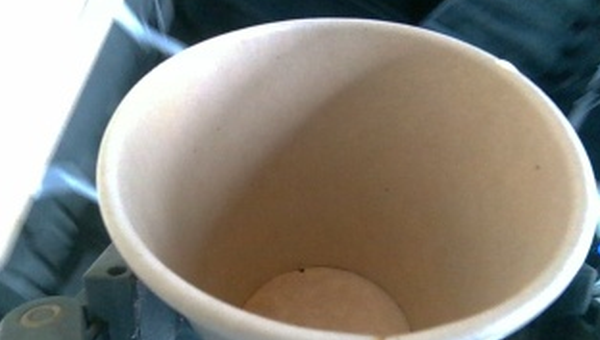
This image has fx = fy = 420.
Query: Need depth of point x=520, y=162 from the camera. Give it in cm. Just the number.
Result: 7.9
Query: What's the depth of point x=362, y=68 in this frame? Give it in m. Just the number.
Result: 0.097
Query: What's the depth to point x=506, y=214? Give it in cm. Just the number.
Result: 8.2
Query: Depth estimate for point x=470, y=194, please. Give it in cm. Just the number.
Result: 9.3
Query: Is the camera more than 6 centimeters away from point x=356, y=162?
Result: yes
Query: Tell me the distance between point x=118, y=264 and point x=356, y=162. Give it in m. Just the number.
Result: 0.074
